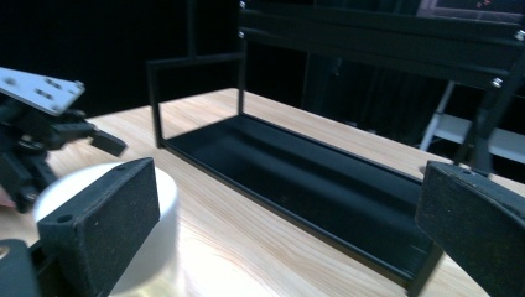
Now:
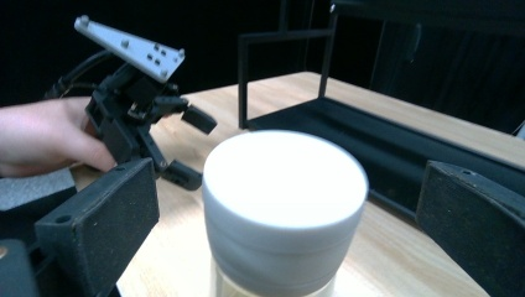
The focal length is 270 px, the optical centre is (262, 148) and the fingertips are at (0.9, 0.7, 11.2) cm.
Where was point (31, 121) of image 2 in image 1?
out of view
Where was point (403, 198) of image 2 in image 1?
[293, 203]
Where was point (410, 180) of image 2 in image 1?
[304, 187]
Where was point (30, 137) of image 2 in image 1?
out of view
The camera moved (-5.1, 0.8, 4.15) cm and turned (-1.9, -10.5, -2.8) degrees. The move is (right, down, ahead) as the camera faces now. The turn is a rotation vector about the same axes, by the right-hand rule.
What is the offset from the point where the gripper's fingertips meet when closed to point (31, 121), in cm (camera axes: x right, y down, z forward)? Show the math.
In image 1: out of view, so can't triangulate
Estimated depth ≈ 23.1 cm
Right of the camera = (x − centre x) × depth / focal length = (31 − 262) × 23.1 / 270 = -19.8 cm
Down from the camera = (y − centre y) × depth / focal length = (121 − 148) × 23.1 / 270 = -2.3 cm
Offset = (right, down, depth) − fingertips = (-19.8, -2.3, 23.1) − (0.9, 0.7, 11.2) = (-20.7, -3.0, 11.9) cm
Would closing now pinch that exact spot? no
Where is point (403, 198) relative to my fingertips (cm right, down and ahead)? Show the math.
In image 1: (293, 203)
Lens distortion: small
Corrected for the turn = (293, 203) rotated by (1.9, 10.5, 2.8) degrees = (342, 198)
Shift in x = 342 − 403 = -61 px
Pixels from centre = 342 − 262 = 80 px
Depth = (focal length × move right − pixels from centre × move ahead) / shift = (270 × (-5.1) − 80 × 4.15) / (-61) = (-1377 − 332) / (-61) = -1709 / (-61) = 28.0 cm
Right of the camera = (x − centre x) × depth / focal length = (403 − 262) × 28.0 / 270 = 14.6 cm
Down from the camera = (y − centre y) × depth / focal length = (198 − 148) × 28.0 / 270 = 5.2 cm
Offset = (right, down, depth) − fingertips = (14.6, 5.2, 28.0) − (0.9, 0.7, 11.2) = (13.7, 4.5, 16.8) cm
Would closing now pinch that exact spot? no
